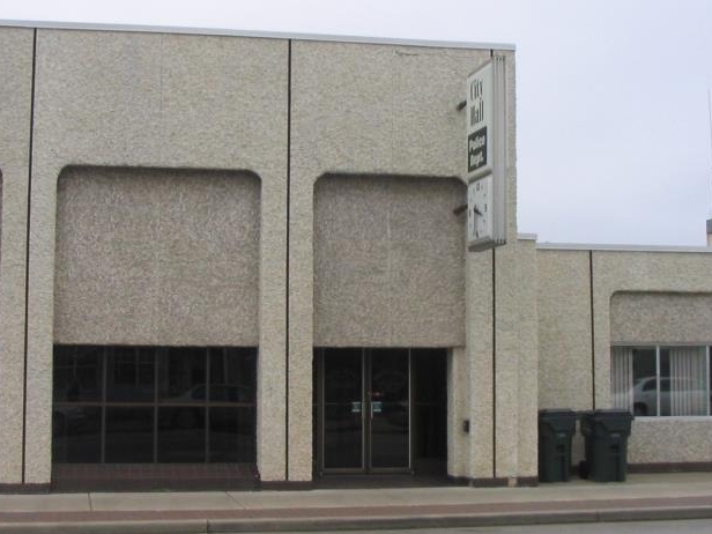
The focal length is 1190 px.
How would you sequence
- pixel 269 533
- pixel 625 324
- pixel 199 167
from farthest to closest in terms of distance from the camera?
pixel 625 324 > pixel 199 167 > pixel 269 533

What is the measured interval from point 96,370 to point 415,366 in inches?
191

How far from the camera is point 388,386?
1834 centimetres

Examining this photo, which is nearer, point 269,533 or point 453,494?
point 269,533

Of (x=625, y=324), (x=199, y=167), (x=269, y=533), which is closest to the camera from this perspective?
(x=269, y=533)

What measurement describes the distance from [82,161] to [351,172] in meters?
3.82

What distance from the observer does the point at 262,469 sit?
16.8m

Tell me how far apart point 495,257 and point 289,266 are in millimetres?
3090

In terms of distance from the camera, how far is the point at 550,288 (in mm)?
19573

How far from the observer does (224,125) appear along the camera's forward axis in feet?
55.3

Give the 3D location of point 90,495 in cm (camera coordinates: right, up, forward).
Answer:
(-362, -311, 1619)

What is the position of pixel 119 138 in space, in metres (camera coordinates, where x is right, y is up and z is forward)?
(-3.30, 1.80, 16.60)

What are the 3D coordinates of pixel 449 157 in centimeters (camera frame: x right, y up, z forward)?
(137, 161, 1754)

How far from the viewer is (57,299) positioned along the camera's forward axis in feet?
54.2

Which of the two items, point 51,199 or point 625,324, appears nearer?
point 51,199

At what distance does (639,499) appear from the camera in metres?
16.5

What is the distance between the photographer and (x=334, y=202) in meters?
17.5

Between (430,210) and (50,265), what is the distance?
219 inches

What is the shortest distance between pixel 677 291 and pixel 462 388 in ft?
16.0

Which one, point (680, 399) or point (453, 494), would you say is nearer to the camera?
point (453, 494)

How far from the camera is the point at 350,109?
17.3 m

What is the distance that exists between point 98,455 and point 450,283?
5.68 meters

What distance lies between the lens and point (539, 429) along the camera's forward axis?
60.7ft
